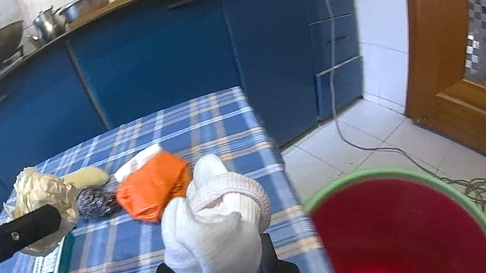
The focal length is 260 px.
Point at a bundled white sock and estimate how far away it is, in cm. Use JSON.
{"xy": [211, 230], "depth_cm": 8.5}
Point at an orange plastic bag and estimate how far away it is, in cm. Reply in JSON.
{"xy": [164, 178], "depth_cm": 29.7}
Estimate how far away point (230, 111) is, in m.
0.420
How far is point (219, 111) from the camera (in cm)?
43.4
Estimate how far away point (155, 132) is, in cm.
44.2
